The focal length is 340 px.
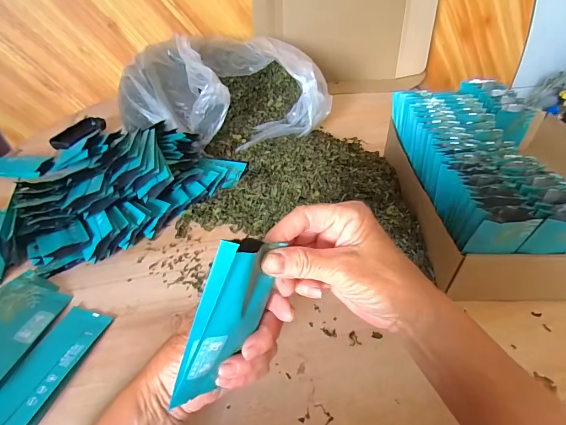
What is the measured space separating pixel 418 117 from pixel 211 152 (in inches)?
13.89

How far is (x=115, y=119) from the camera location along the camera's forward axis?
2.394 feet

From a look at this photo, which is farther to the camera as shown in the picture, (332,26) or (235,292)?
(332,26)

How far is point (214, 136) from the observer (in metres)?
0.62

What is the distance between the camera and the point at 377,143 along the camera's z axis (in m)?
0.66

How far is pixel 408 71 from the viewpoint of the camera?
2.950 feet

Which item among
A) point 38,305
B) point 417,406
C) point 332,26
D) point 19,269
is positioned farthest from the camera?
point 332,26

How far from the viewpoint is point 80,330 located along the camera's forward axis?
0.37 meters

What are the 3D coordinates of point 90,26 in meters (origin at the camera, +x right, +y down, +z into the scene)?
(-0.437, -0.423, 0.770)

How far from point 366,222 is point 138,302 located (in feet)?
1.01

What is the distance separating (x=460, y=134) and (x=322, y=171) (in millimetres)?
184

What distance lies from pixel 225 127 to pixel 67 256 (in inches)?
14.04

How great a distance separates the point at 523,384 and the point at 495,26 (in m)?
1.07

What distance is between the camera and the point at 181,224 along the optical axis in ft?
1.63

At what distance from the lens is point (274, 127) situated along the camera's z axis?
0.68 meters

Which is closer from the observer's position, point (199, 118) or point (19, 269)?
point (19, 269)

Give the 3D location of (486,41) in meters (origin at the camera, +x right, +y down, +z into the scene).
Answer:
(0.585, -0.490, 0.960)

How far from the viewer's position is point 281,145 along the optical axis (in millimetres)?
586

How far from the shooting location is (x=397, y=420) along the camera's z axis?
0.31 metres

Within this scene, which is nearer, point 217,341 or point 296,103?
point 217,341

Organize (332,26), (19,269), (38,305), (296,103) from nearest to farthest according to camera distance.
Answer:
(38,305) < (19,269) < (296,103) < (332,26)

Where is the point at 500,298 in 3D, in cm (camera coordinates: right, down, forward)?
(26.1, 10.3, 40.1)

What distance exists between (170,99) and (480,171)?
21.48 inches
